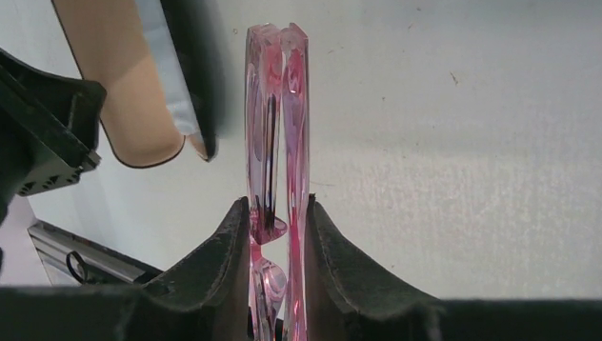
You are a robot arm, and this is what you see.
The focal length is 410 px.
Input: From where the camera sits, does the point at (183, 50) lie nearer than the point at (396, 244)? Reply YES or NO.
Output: NO
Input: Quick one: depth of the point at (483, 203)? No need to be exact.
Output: 22 cm
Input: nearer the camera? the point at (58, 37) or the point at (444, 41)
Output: the point at (444, 41)
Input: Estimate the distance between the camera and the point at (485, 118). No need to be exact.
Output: 20 cm
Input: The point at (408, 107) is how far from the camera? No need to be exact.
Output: 22 cm
